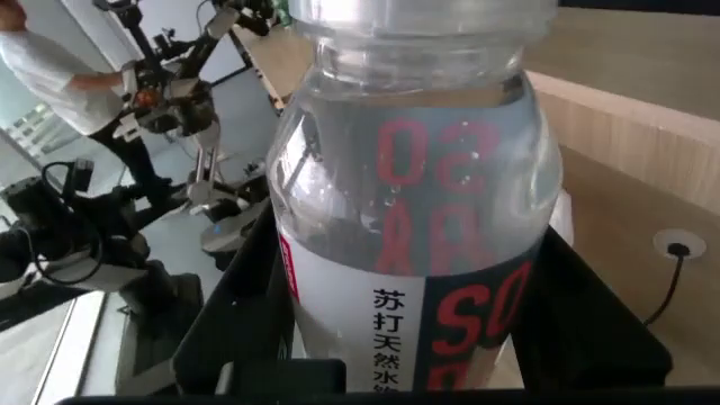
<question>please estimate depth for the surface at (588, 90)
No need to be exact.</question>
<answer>0.45 metres.</answer>
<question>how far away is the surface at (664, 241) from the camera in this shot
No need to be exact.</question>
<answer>0.55 metres.</answer>
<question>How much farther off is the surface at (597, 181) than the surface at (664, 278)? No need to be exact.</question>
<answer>0.15 metres.</answer>
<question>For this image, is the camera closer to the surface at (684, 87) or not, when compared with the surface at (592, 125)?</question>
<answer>Yes.</answer>
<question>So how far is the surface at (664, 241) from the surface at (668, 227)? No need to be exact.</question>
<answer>0.03 metres.</answer>
